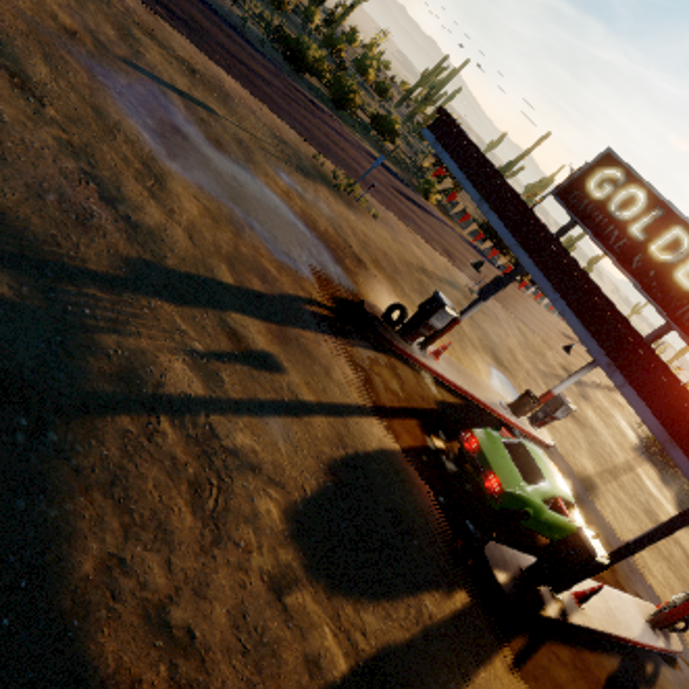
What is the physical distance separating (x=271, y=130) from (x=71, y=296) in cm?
1565

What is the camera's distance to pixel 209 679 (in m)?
6.28

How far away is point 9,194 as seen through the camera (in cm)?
884

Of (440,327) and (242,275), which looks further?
(440,327)

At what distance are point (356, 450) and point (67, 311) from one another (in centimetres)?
588

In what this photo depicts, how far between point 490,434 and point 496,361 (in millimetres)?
12066

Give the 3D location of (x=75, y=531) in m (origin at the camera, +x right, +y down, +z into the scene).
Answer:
(-2.63, 1.82, 6.25)

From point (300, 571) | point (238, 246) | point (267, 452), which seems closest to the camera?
point (300, 571)

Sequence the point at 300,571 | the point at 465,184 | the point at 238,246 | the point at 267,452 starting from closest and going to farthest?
the point at 300,571 < the point at 267,452 < the point at 238,246 < the point at 465,184

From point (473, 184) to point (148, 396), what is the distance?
978 centimetres

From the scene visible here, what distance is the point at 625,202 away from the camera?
1519 centimetres

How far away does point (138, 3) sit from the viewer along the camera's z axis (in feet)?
65.6

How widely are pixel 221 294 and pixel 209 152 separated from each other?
6173 millimetres

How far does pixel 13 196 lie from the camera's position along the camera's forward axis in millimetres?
8886

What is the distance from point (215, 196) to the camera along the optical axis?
586 inches

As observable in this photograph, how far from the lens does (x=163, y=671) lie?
5965 millimetres

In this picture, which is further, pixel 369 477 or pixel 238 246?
pixel 238 246

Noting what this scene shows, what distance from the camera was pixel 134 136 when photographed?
1348cm

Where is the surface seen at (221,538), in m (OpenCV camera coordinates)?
(-1.48, 2.30, 7.80)

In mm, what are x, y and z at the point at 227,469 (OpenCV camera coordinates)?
(-1572, 1653, 8704)

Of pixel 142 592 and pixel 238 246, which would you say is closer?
pixel 142 592

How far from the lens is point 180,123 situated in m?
16.2

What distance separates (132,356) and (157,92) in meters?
10.3
